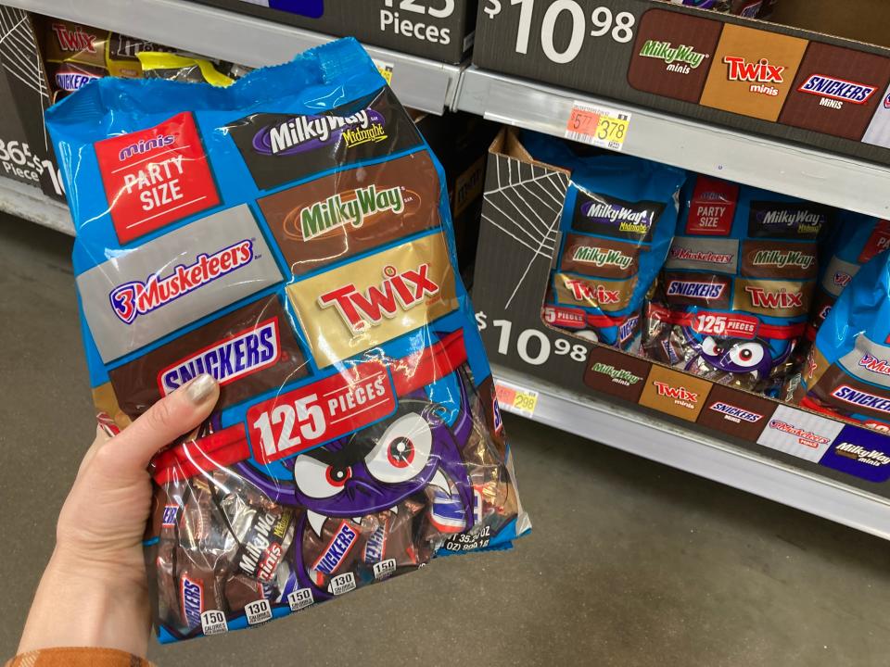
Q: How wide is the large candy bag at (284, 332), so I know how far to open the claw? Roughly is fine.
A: 23cm
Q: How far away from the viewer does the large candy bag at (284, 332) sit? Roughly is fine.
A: 52cm
